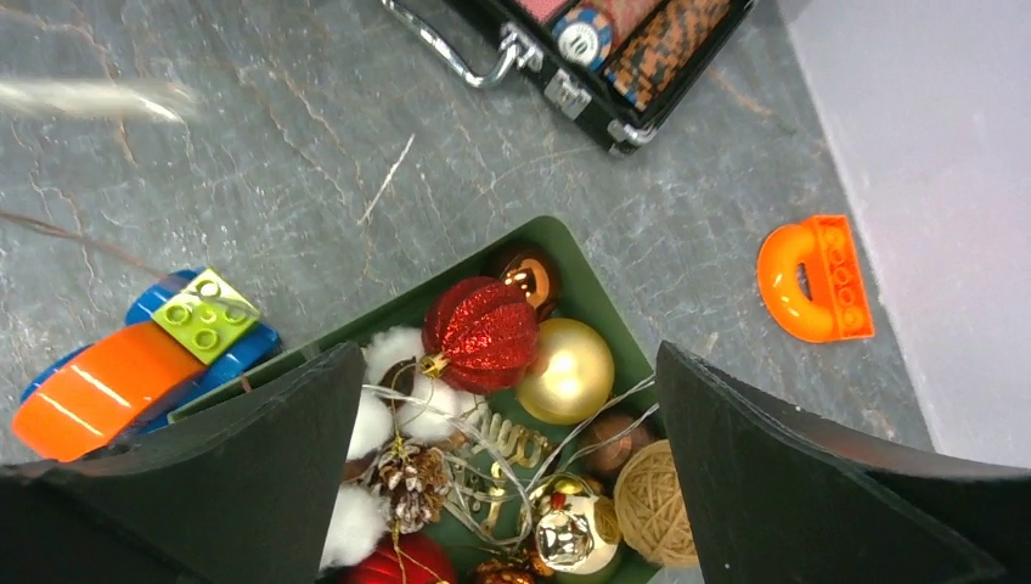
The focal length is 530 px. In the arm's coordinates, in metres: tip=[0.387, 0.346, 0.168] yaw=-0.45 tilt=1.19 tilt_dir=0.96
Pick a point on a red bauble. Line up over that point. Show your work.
Red bauble: pixel (480, 332)
Going straight down, the gripper lands at: (427, 387)
Offset right in the image: about 0.017 m
Offset up in the image: about 0.022 m
Image right, in the arm's axes = (cos(yaw), sin(yaw)) = (cos(-0.45), sin(-0.45)) = (0.900, -0.435)
Image up, in the arm's axes = (-sin(yaw), cos(yaw)) = (0.435, 0.900)
Move = offset right * image right + offset up * image up = 0.017 * (0.900, -0.435) + 0.022 * (0.435, 0.900) = (0.025, 0.012) m
New position = tip + move = (0.387, 0.346) + (0.025, 0.012) = (0.412, 0.358) m
Distance to move = sqrt(0.025^2 + 0.012^2) = 0.028 m
Already lined up (within 0.02 m)? 0.028 >= 0.02, so no
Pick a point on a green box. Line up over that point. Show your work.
Green box: pixel (557, 243)
Going straight down, the gripper lands at: (427, 387)
Offset right in the image: about 0.068 m
Offset up in the image: about 0.080 m
Image right, in the arm's axes = (cos(yaw), sin(yaw)) = (cos(-0.45), sin(-0.45)) = (0.900, -0.435)
Image up, in the arm's axes = (-sin(yaw), cos(yaw)) = (0.435, 0.900)
Move = offset right * image right + offset up * image up = 0.068 * (0.900, -0.435) + 0.080 * (0.435, 0.900) = (0.096, 0.042) m
New position = tip + move = (0.387, 0.346) + (0.096, 0.042) = (0.483, 0.388) m
Distance to move = sqrt(0.096^2 + 0.042^2) = 0.105 m
Already lined up (within 0.02 m)? 0.105 >= 0.02, so no
